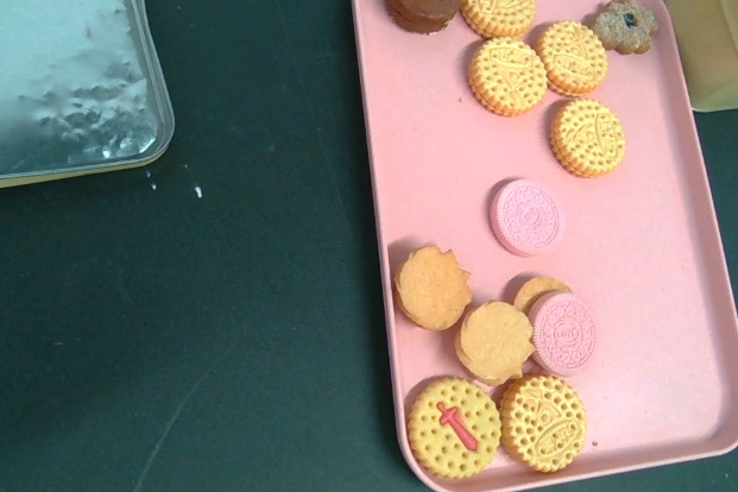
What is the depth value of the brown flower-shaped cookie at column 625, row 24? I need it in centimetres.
32.8
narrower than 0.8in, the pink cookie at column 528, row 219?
no
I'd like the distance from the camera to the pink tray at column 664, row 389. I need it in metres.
0.295
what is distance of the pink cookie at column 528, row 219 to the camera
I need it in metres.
0.285
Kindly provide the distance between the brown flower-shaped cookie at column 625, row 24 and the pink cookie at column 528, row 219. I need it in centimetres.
15.9
